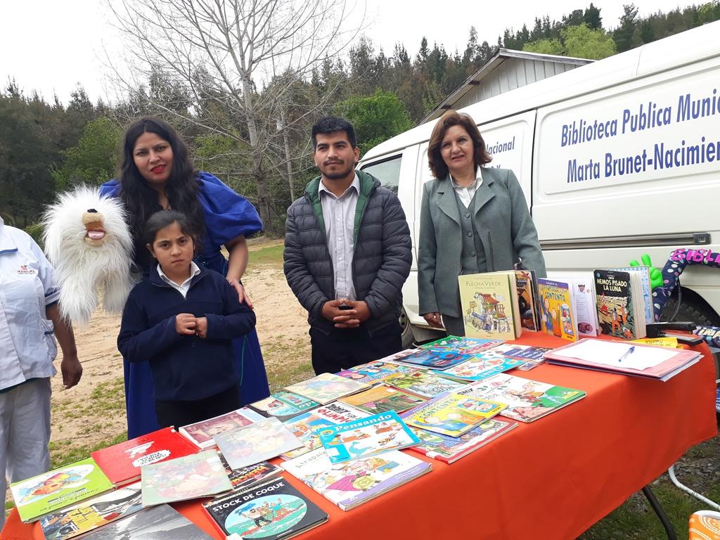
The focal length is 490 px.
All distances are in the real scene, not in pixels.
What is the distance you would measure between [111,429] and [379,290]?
3.03m

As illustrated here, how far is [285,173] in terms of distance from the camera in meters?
21.8

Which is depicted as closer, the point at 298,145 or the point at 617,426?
the point at 617,426

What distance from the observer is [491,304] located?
229 centimetres

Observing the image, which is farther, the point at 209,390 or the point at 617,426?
the point at 209,390

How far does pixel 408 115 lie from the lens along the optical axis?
111ft

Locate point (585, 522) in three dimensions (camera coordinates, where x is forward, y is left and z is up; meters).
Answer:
(1.45, -0.67, -0.74)

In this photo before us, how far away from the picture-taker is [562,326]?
2166 mm

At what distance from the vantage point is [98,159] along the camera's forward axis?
1416 inches

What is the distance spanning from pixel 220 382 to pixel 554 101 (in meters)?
2.71

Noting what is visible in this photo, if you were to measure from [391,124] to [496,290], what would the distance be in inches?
1156

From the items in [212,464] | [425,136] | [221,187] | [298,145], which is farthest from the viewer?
[298,145]

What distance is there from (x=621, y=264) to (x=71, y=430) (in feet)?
14.8

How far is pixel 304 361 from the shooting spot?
536 cm

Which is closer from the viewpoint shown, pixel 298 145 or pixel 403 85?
pixel 298 145

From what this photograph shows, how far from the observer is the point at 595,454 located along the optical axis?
149 cm

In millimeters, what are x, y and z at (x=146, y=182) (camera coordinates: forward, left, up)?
(2252, 980, 402)

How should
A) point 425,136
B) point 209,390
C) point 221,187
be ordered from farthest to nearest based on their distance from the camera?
point 425,136, point 221,187, point 209,390

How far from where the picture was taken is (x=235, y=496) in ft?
3.64

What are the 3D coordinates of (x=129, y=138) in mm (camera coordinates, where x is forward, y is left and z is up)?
(2174, 1024, 585)

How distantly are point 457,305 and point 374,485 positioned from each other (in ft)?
5.47

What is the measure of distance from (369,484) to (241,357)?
143cm

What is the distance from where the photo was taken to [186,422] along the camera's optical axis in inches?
79.4
